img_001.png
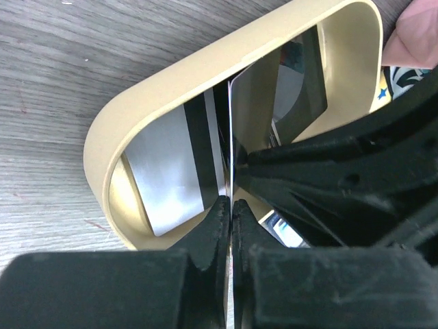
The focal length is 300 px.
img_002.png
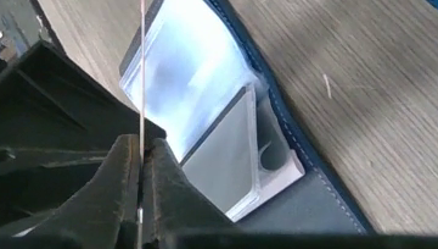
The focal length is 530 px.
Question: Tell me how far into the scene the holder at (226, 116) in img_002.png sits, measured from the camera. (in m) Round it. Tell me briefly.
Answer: Roughly 0.27 meters from the viewpoint.

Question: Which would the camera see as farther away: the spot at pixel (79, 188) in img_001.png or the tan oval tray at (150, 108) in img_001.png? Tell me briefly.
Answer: The spot at pixel (79, 188) in img_001.png.

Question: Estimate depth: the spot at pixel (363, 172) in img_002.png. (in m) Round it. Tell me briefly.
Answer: Around 0.21 meters.

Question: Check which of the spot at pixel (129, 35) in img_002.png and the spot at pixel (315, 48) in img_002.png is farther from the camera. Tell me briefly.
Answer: Looks like the spot at pixel (129, 35) in img_002.png.

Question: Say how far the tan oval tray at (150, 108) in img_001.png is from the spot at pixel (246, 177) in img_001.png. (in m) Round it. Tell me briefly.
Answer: Roughly 0.07 meters.

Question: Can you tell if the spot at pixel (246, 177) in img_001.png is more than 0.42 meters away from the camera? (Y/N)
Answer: N

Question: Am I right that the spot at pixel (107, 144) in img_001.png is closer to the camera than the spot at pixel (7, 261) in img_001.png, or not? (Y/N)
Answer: Y

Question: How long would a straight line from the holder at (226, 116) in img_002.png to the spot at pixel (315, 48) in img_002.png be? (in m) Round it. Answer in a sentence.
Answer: I get 0.07 meters.

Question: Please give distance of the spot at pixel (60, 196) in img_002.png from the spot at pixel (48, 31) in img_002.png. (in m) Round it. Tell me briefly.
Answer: Best guess: 0.21 meters.

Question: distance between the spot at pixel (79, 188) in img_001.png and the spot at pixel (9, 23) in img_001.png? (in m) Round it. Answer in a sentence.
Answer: It comes to 0.08 meters.

